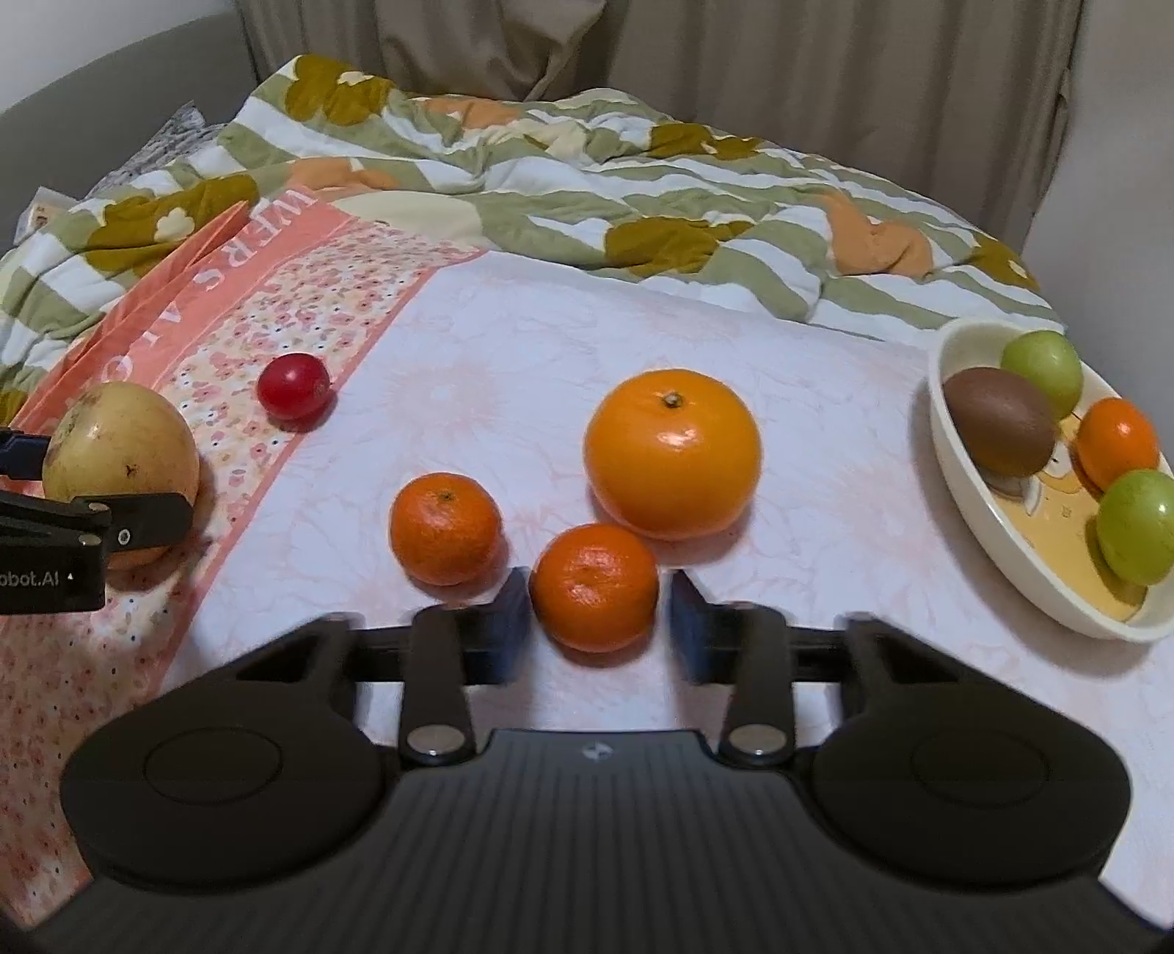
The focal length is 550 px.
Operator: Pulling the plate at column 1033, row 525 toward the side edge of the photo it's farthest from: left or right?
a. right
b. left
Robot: b.
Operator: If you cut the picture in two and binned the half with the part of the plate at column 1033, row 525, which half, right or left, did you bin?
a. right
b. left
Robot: a.
